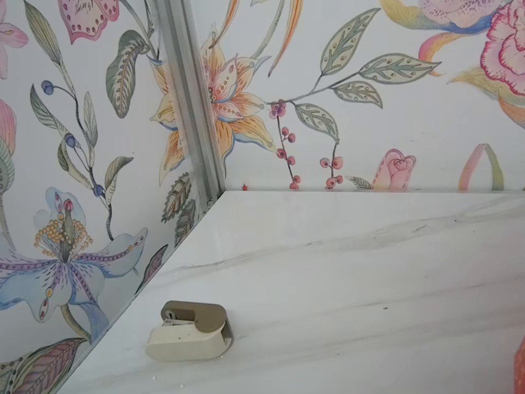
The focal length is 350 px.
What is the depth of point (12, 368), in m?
0.305
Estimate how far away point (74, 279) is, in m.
0.362
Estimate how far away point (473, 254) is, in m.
0.329
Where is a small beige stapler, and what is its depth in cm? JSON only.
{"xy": [194, 332], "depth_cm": 27.2}
